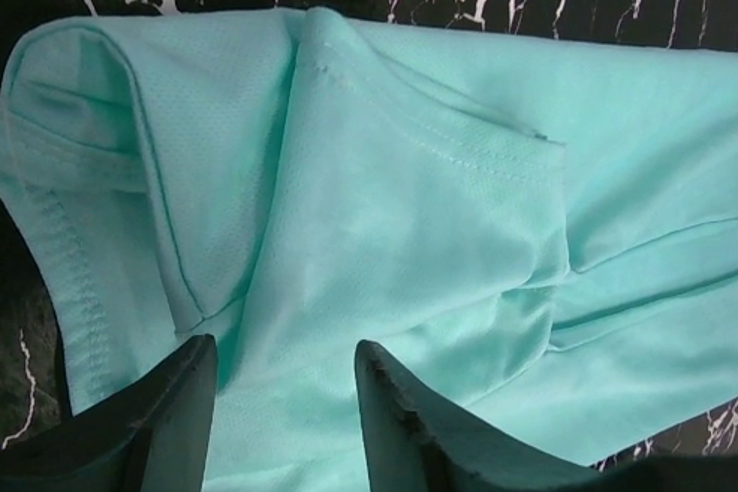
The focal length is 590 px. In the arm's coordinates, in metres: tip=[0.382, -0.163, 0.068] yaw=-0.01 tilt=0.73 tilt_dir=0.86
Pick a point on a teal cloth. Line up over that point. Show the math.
Teal cloth: at (535, 214)
Spot straight below the gripper: (256, 331)
Offset right in the image ~ 0.127 m
Offset up in the image ~ 0.018 m
Image right, in the arm's axes = (cos(yaw), sin(yaw)) = (cos(-0.01), sin(-0.01)) = (1.000, -0.010)
Image up, in the arm's axes = (-sin(yaw), cos(yaw)) = (0.010, 1.000)
Move = offset right * image right + offset up * image up = 0.127 * (1.000, -0.010) + 0.018 * (0.010, 1.000) = (0.127, 0.017) m
New position = tip + move = (0.382, -0.163) + (0.127, 0.017) = (0.509, -0.146) m
Length of the move = sqrt(0.127**2 + 0.017**2) = 0.128 m
Lined up before moving (within 0.02 m)? 0.128 >= 0.02, so no
